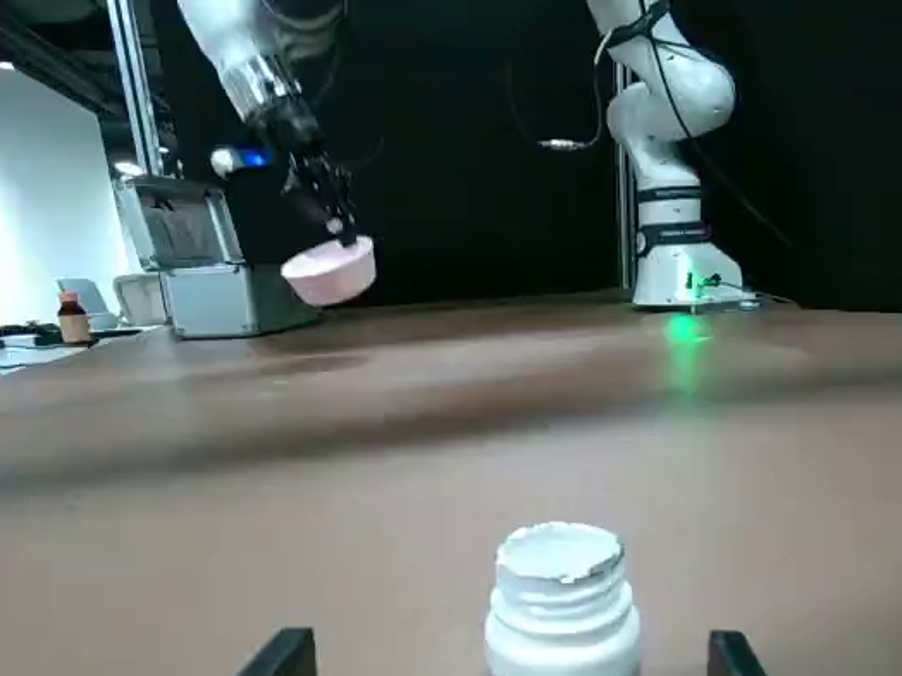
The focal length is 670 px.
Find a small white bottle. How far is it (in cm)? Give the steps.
Location: (562, 628)
Opposite edges: (489, 671), (639, 671)
Size in pixels = 639 - 489 = 150 px
Physical size ~ 3.1 cm
Depth = focal length * physical size / size in pixels = 670 * 3.1 / 150 = 13.8 cm
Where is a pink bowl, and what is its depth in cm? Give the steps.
Location: (329, 274)
Opposite edges: (293, 288), (373, 256)
Size in pixels = sqrt((373 - 293)**2 + (288 - 256)**2) = 86 px
Physical size ~ 8.9 cm
Depth = focal length * physical size / size in pixels = 670 * 8.9 / 86 = 69.3 cm
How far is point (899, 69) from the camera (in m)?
0.874
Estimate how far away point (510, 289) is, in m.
1.807
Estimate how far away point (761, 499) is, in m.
0.307
